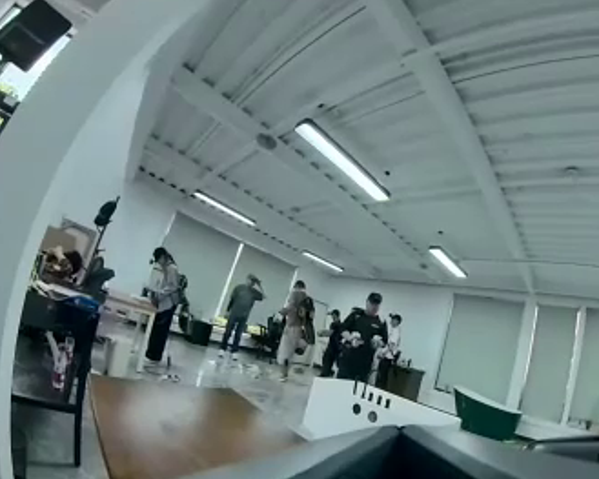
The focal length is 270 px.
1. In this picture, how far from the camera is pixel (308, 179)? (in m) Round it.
3.3m.
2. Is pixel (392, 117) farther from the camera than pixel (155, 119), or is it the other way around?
Pixel (155, 119).
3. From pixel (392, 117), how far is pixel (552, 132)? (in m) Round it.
1.3m.
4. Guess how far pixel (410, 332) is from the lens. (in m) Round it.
4.5m.
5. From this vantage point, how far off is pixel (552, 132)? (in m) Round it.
1.5m.
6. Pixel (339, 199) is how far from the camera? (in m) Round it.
3.6m.
